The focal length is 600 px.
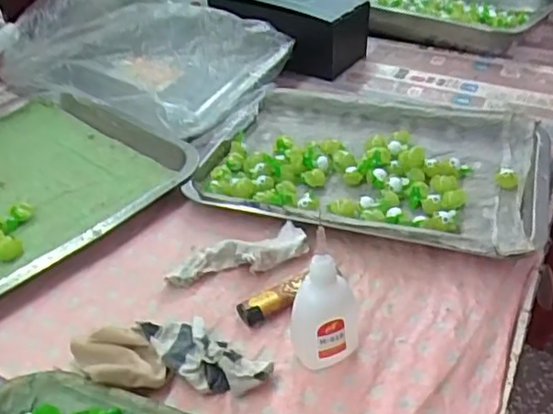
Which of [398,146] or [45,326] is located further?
[398,146]

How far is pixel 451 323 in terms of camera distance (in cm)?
41.8

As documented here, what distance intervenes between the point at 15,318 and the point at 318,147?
0.289 m

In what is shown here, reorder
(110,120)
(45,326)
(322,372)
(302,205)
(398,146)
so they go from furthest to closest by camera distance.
(110,120) > (398,146) > (302,205) > (45,326) > (322,372)

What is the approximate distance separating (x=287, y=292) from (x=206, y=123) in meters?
0.230

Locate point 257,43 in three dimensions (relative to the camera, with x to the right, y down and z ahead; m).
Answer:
(-0.021, -0.184, 0.680)

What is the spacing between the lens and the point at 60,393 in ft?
1.231

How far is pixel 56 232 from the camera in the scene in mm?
517

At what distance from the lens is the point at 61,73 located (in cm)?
68.1

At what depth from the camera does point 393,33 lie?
0.768m

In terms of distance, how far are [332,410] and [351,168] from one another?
23.2 cm

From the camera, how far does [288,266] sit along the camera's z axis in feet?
1.537

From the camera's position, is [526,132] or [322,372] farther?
[526,132]

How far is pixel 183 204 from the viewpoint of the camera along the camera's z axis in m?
0.525

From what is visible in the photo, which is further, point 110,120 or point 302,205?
point 110,120

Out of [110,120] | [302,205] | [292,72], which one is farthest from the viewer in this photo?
[292,72]

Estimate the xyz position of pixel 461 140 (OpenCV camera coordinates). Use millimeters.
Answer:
(181, -65, 581)

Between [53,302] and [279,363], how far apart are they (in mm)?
179

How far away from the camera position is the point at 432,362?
39.6 centimetres

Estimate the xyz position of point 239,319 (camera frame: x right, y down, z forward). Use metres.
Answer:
(-0.026, 0.080, 0.432)

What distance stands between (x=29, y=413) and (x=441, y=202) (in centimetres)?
34.0

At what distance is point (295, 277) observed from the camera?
45.1 cm

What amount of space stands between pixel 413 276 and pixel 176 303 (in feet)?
0.593
